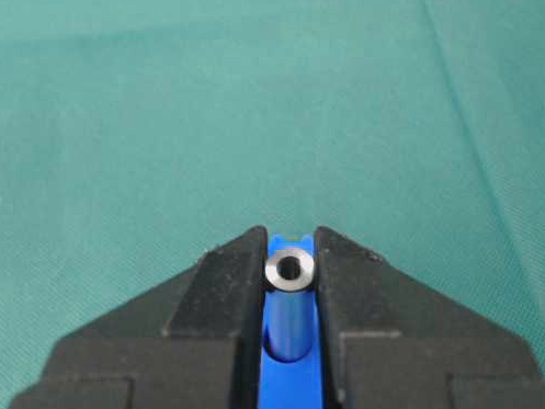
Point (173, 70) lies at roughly 0.300 meters from the camera.
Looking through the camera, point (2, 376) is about 0.234 meters away.
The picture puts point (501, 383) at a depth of 0.083 meters.
